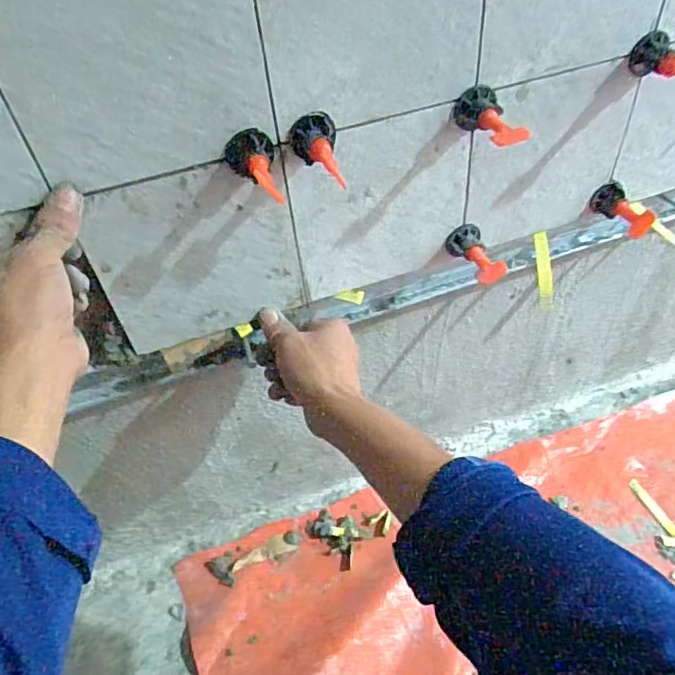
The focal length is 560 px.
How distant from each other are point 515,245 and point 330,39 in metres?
0.29

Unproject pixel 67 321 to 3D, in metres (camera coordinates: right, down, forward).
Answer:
(-0.157, -0.009, 0.328)

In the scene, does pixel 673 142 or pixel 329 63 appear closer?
pixel 329 63

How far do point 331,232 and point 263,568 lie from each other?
47.1 cm

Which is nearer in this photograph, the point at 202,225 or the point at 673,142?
the point at 202,225

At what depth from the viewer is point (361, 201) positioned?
1.459 ft

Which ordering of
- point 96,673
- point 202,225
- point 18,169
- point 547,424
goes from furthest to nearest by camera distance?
point 547,424 > point 96,673 > point 202,225 > point 18,169

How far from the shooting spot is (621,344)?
789 millimetres

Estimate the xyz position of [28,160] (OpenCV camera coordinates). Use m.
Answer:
(-0.186, -0.106, 0.339)

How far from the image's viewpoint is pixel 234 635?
677mm

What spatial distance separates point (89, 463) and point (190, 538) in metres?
0.22

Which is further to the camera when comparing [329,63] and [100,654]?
[100,654]

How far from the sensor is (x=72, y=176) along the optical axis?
0.35 meters

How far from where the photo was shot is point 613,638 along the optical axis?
0.29 metres

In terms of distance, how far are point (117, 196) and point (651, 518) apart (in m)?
0.72

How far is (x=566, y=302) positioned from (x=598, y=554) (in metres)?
0.42

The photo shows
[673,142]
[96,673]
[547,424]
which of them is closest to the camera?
[673,142]

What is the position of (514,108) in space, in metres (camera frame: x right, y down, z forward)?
(0.136, -0.176, 0.433)

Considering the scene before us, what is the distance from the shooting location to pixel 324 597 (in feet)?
2.27

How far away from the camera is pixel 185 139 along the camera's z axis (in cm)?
36.6

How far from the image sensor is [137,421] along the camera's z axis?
0.56 meters

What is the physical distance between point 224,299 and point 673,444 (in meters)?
0.70

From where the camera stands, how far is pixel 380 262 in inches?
19.41
